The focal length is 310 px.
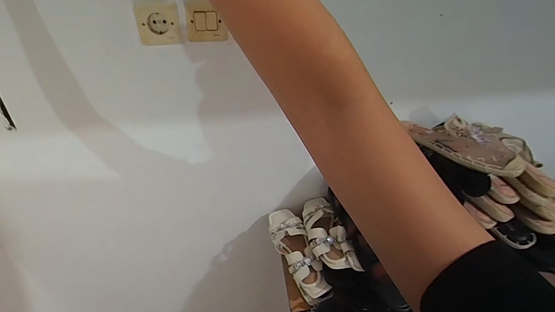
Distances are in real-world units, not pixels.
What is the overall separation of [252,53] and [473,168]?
63.9 centimetres

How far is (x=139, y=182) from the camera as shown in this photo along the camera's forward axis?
31.71 inches

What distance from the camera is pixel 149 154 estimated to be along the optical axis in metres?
0.762

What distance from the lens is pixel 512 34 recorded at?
22.51 inches

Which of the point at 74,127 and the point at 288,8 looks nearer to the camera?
the point at 288,8

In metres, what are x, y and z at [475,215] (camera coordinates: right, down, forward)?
(0.453, 0.137, 0.705)

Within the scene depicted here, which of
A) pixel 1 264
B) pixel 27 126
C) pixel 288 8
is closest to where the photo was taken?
pixel 288 8

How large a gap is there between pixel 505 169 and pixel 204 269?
3.016ft

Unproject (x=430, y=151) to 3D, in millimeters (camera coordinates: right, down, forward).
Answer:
(357, -12, 722)

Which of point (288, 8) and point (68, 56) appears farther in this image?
point (68, 56)

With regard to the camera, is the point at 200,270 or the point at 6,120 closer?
the point at 6,120

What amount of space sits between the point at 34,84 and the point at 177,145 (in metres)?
0.307

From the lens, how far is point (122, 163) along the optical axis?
762mm

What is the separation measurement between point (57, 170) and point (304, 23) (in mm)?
801

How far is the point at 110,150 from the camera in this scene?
2.417 ft

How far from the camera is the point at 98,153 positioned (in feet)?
2.424

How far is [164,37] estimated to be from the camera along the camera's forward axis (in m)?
0.605

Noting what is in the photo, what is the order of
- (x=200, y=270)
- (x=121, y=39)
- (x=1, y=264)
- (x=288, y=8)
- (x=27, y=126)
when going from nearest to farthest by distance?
(x=288, y=8) < (x=121, y=39) < (x=27, y=126) < (x=1, y=264) < (x=200, y=270)

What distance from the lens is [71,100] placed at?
660 mm

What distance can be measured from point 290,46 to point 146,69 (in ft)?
1.718

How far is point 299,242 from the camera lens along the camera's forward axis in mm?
820

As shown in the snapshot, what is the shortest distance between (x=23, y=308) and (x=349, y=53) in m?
1.187

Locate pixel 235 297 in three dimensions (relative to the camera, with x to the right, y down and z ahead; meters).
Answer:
(-0.162, 0.548, 1.199)
